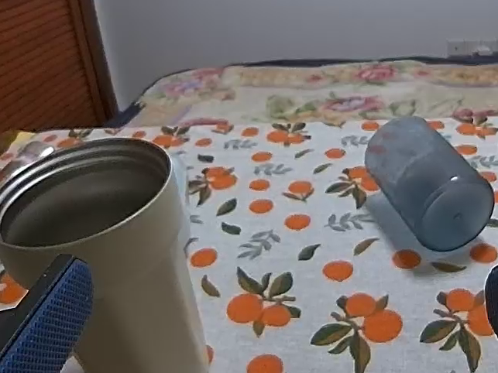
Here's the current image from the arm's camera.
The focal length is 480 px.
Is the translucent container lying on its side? Yes, the translucent container is lying on its side.
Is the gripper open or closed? It is open.
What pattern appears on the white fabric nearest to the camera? The white fabric is printed with orange fruits and green and grey leaves.
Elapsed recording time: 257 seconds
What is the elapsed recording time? 257 seconds
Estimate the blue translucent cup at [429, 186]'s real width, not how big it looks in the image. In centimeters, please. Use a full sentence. Edge to edge, the blue translucent cup at [429, 186] spans 6.1 centimetres.
